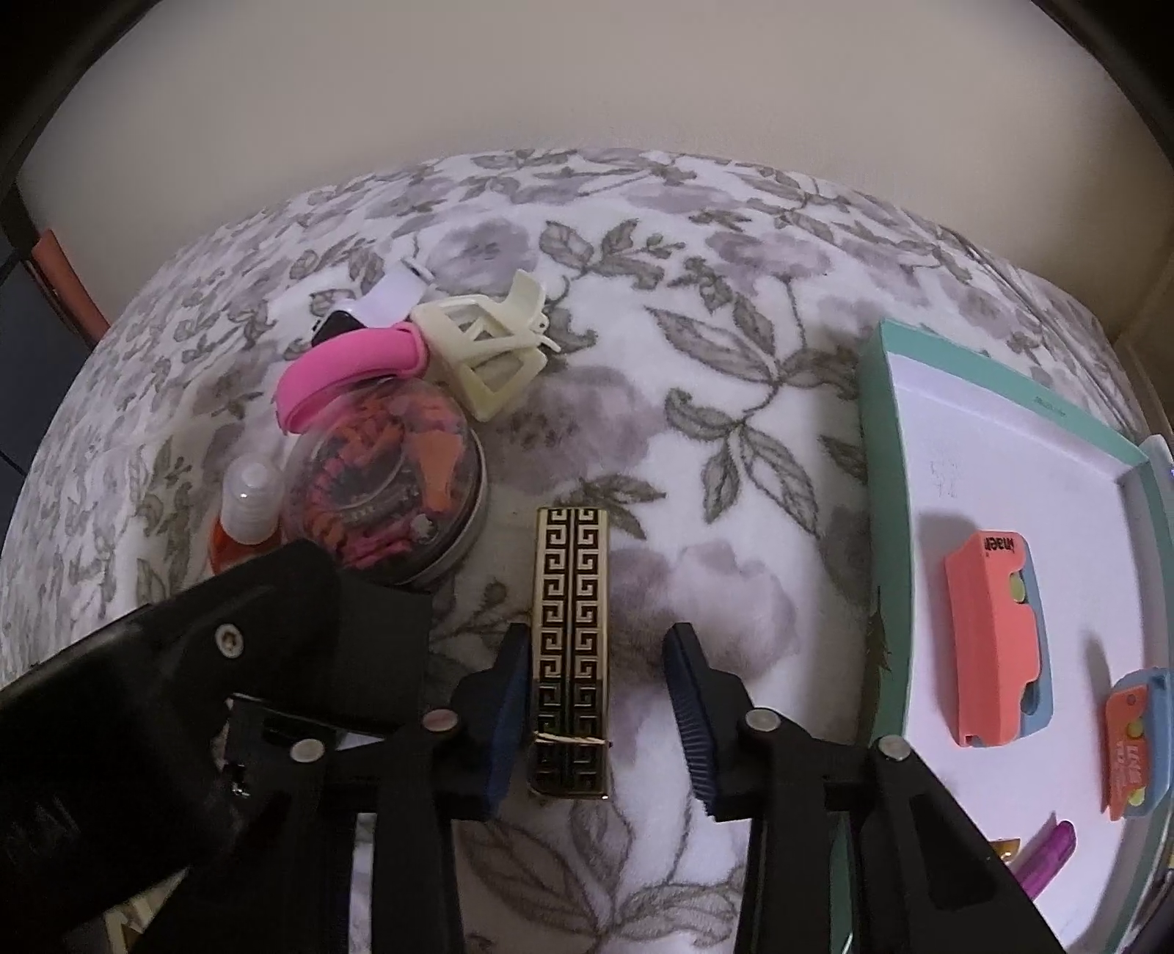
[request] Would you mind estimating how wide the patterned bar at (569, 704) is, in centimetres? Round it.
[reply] Approximately 2 centimetres.
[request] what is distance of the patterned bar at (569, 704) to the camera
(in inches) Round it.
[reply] I'd say 4 inches.
